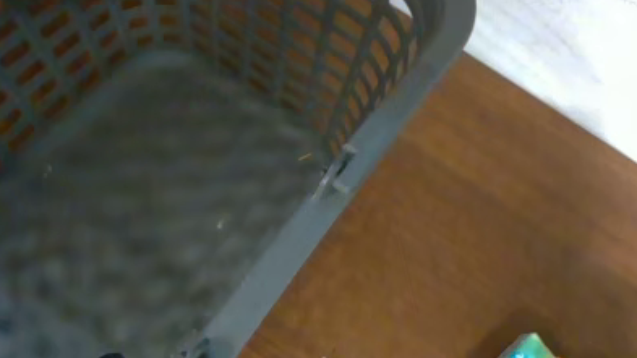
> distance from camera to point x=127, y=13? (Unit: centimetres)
48.3
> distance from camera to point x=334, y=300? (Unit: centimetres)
49.4
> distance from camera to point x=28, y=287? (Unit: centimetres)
44.9
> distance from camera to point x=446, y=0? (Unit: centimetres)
28.2
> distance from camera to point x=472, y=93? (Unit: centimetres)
60.5
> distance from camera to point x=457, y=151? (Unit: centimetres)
57.2
